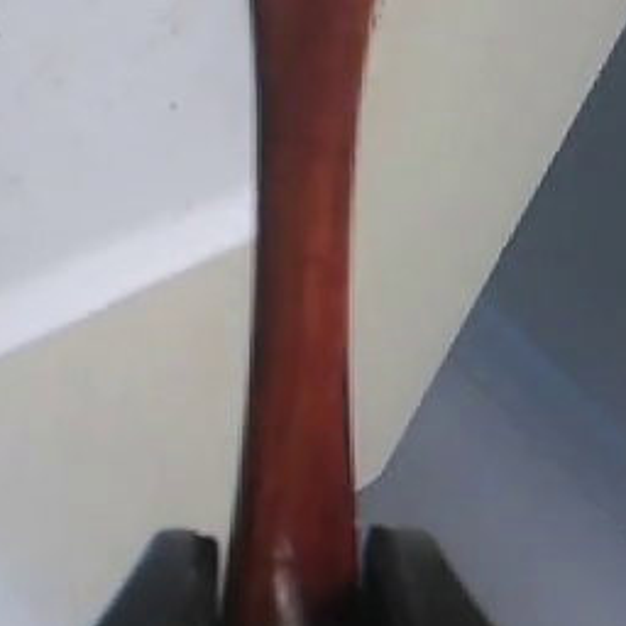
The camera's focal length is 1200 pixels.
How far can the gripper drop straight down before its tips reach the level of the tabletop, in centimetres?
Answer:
The fingertips are 17.6 centimeters off the tabletop.
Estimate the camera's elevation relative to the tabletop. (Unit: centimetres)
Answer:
The camera is 20.3 centimeters above the tabletop.
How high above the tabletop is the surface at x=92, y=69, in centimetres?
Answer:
Relative to the tabletop, the height of the surface at x=92, y=69 is 0.0 centimeters.
